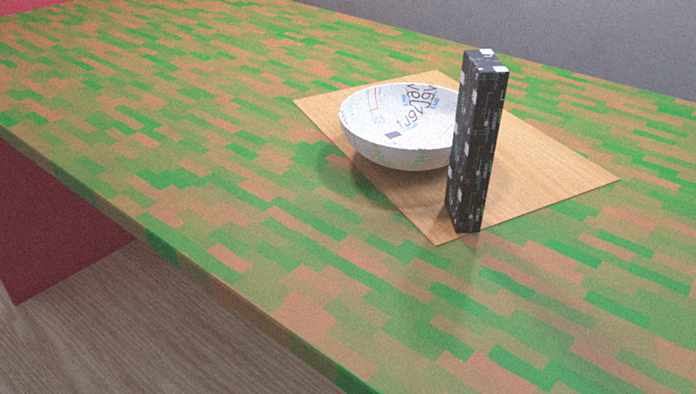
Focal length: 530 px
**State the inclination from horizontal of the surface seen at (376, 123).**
Approx. 37 degrees.

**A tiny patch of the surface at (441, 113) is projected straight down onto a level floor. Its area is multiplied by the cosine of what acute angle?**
Approx. 50 degrees.

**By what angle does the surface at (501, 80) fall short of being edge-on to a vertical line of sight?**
Approx. 0 degrees.

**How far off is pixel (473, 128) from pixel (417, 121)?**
Approx. 9.8 inches.

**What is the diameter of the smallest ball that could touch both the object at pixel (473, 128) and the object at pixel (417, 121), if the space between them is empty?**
Approx. 1.0 inches.

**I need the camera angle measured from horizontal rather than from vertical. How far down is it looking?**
Approx. 35 degrees.

